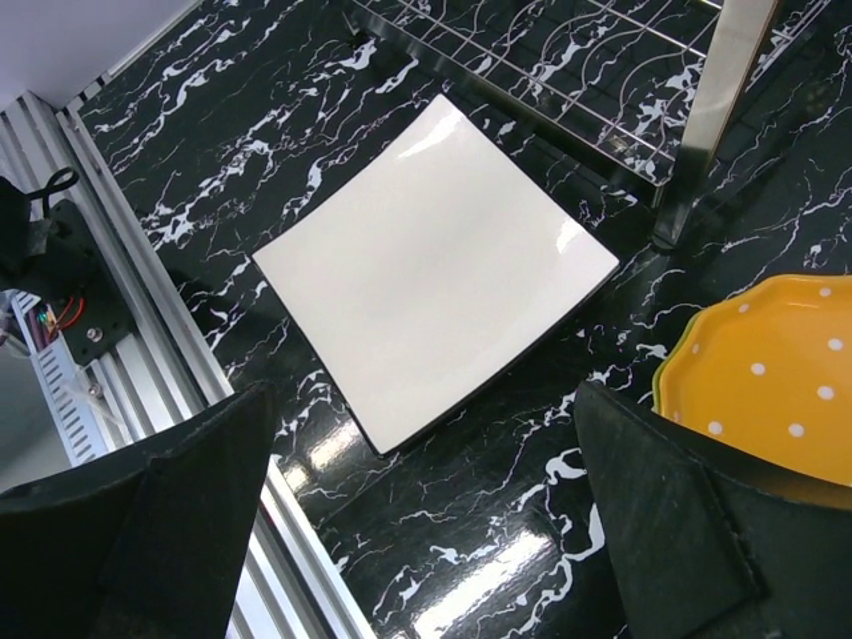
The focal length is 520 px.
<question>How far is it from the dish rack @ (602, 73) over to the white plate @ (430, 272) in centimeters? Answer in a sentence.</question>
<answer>distance from the dish rack @ (602, 73) to the white plate @ (430, 272) is roughly 23.6 cm</answer>
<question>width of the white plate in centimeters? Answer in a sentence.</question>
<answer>Width-wise, the white plate comes in at 20.8 cm.</answer>
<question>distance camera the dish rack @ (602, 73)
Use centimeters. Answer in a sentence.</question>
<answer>The dish rack @ (602, 73) has a depth from the camera of 45.1 cm.</answer>
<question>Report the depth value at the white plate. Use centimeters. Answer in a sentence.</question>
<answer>In camera coordinates, the white plate has a depth of 40.7 cm.</answer>
